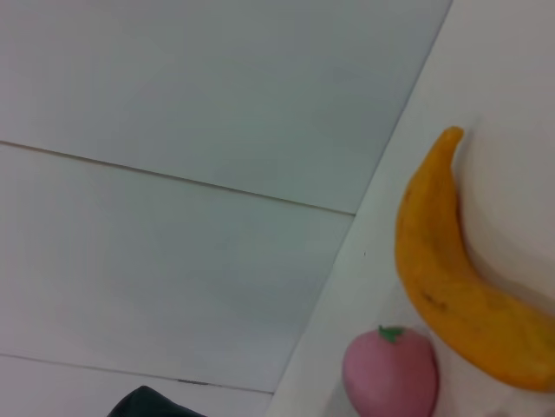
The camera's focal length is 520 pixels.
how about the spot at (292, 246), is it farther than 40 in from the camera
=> no
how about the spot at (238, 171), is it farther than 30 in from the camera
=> no
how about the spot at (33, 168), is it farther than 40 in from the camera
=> no
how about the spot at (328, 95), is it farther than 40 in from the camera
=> no
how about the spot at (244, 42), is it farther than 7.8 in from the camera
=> yes
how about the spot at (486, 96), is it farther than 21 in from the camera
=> no
